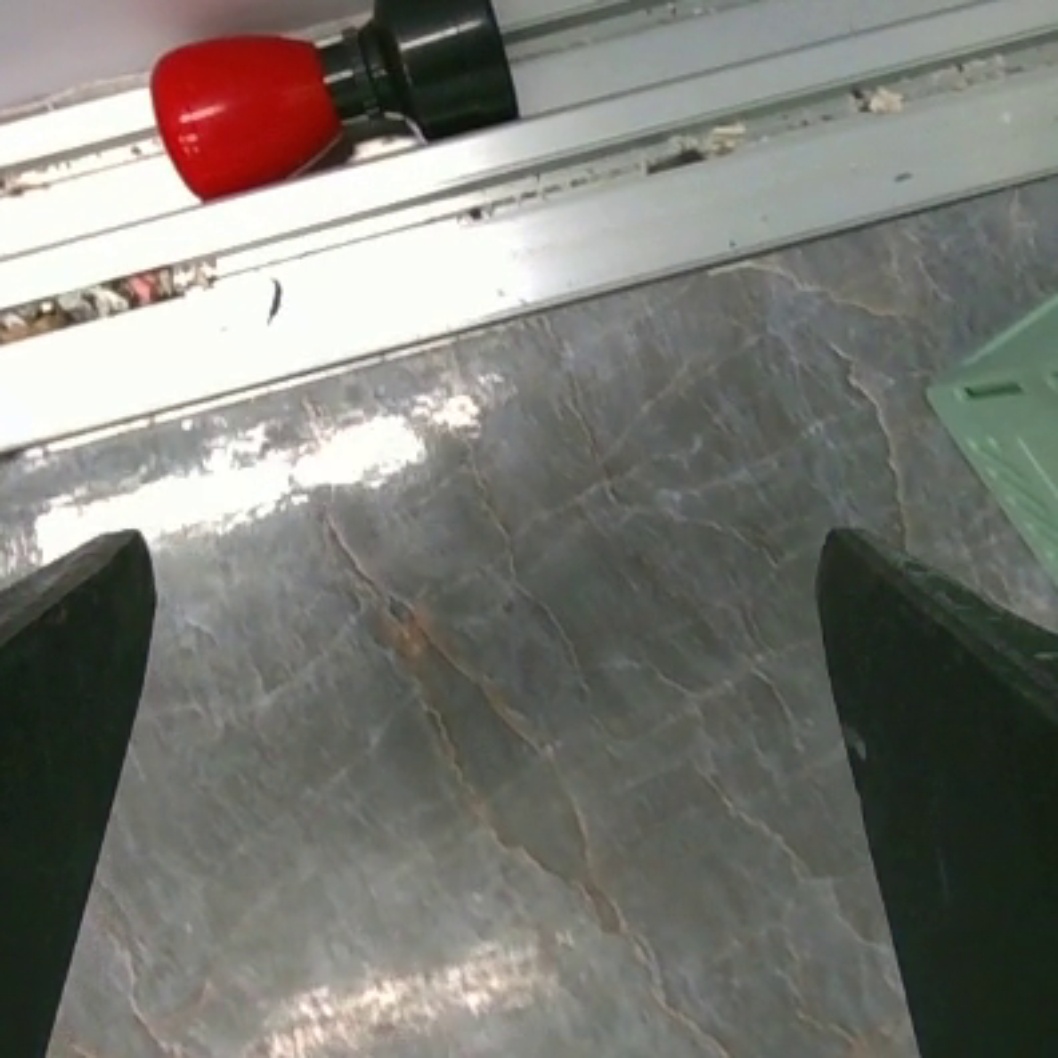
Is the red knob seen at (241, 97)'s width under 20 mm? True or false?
false
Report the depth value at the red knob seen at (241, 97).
9.6 in
